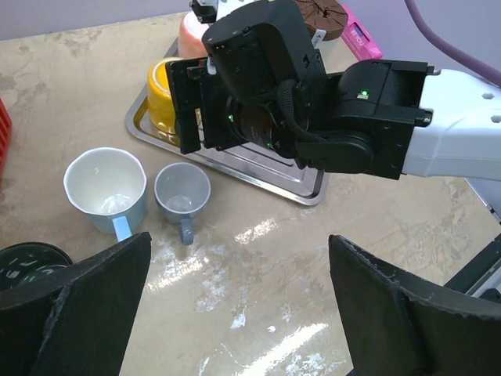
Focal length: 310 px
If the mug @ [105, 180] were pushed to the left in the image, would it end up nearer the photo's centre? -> No.
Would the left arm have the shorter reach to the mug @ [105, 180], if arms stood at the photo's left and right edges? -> Yes.
